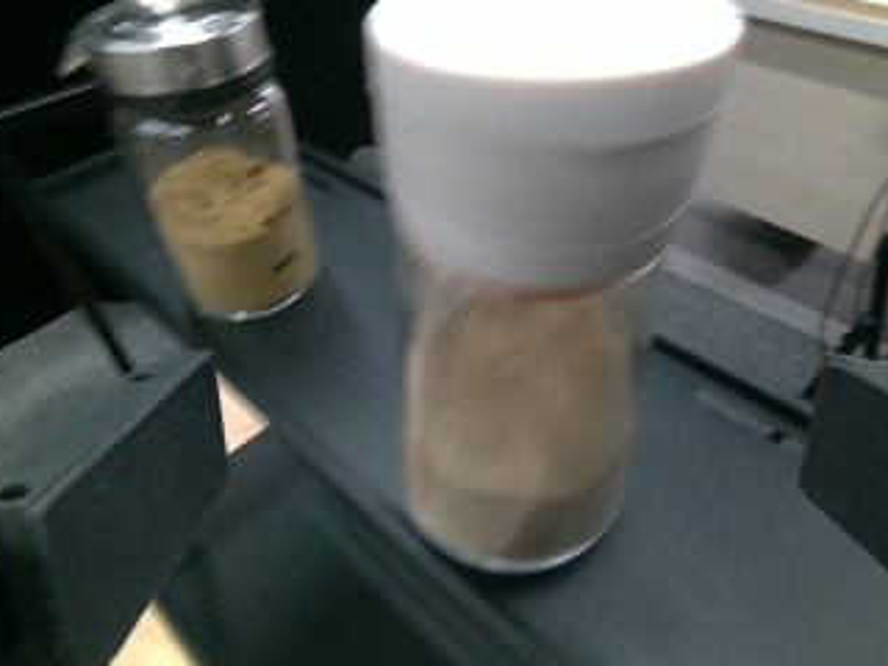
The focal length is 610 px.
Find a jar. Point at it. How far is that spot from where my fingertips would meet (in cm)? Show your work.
Where the fingertips would meet: at (504, 367), depth ≈ 11.2 cm
Jar: at (181, 62), depth ≈ 17.6 cm
Forward = object depth − fingertip depth = 17.6 − 11.2 = 6.4 cm
Right of the fingertips ≈ -8.9 cm
Down from the fingertips ≈ -8.6 cm
Distance = √(forward² + right² + down²) = √(6.4² + (-8.9)² + (-8.6)²) = 13.9 cm
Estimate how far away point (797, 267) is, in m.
1.734
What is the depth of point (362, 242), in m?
0.280
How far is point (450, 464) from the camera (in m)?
0.142
